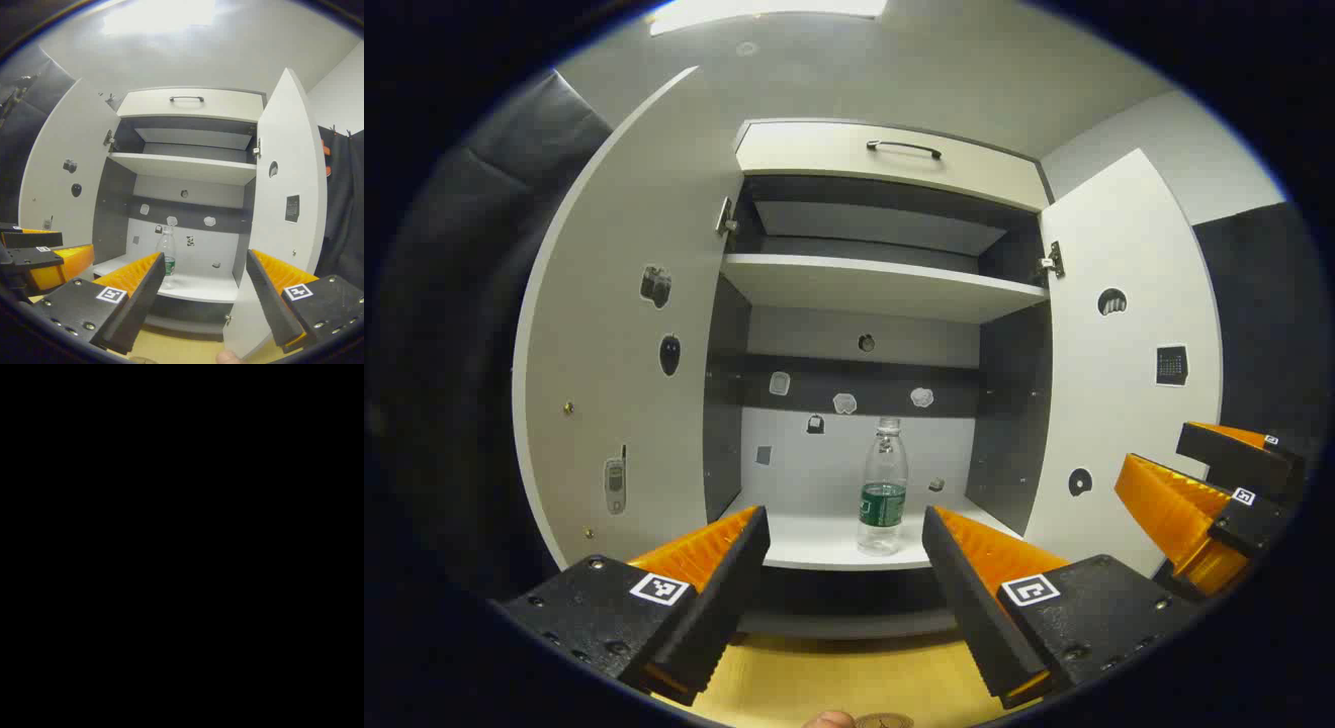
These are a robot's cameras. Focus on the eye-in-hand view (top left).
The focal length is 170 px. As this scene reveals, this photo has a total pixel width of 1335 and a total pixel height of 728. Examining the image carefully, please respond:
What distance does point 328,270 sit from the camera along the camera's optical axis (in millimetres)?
519

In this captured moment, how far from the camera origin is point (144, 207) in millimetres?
715

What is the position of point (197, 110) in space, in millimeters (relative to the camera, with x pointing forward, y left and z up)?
(452, -41, 249)

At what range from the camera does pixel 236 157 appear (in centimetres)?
69.3

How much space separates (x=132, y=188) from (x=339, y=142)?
1286mm

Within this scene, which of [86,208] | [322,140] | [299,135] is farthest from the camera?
[322,140]

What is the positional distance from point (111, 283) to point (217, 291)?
1.797 ft

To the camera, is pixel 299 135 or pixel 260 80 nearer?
pixel 299 135

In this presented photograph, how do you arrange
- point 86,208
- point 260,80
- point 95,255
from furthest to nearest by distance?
point 260,80, point 95,255, point 86,208

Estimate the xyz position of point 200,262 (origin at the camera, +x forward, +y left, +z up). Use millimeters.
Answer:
(638, -72, -404)

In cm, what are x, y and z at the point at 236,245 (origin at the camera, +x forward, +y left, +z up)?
(63.6, -23.3, -31.6)

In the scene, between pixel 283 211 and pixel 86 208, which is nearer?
pixel 283 211

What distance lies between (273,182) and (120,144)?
1.664ft

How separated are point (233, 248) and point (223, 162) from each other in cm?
45.5

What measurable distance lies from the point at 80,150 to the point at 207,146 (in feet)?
1.761

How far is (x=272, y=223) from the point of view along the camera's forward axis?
24.6 cm

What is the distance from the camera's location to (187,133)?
0.600 m

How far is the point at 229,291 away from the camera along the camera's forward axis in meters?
0.452

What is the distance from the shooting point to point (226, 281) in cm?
55.6

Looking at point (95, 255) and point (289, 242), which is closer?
point (289, 242)

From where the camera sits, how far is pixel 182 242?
2.193 ft

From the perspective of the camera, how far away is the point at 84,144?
36.2cm

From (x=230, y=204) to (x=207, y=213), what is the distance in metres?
0.111
